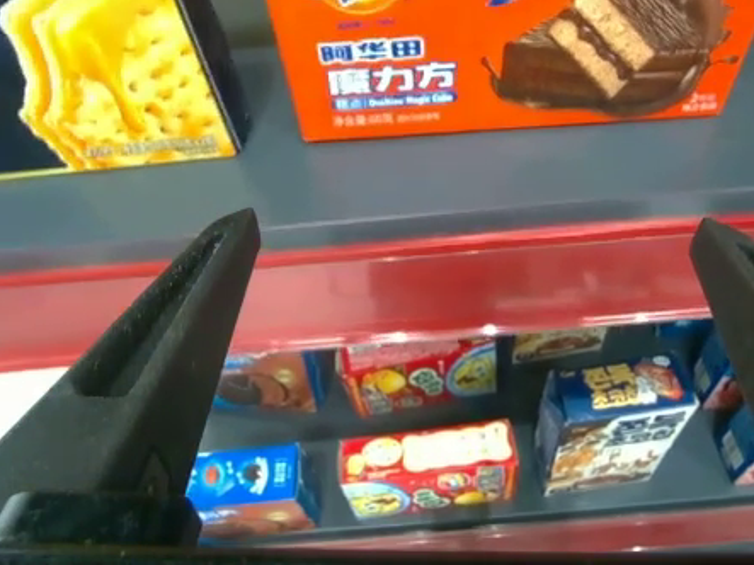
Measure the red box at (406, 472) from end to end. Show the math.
Actual span ≈ 13.8 cm
Opposite edges: (340, 481), (516, 459)
Apparent span = √((516 - 340)² + (481 - 459)²) = 177 px
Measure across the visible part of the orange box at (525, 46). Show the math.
Actual span ≈ 17.0 cm
Opposite edges: (279, 46), (748, 46)
Apparent span = 748 - 279 = 469 px
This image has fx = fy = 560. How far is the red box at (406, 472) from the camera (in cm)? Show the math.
Depth = focal length × actual span / apparent span = 560 × 13.8 / 177 = 43.7 cm
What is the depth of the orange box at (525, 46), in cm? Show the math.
Depth = focal length × actual span / apparent span = 560 × 17.0 / 469 = 20.3 cm
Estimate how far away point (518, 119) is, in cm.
22.4
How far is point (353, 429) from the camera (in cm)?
53.3
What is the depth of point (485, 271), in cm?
19.6
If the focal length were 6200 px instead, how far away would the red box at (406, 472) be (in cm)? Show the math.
Depth = focal length × actual span / apparent span = 6200 × 13.8 / 177 = 483.4 cm
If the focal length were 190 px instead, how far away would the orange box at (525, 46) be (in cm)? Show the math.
Depth = focal length × actual span / apparent span = 190 × 17.0 / 469 = 6.9 cm
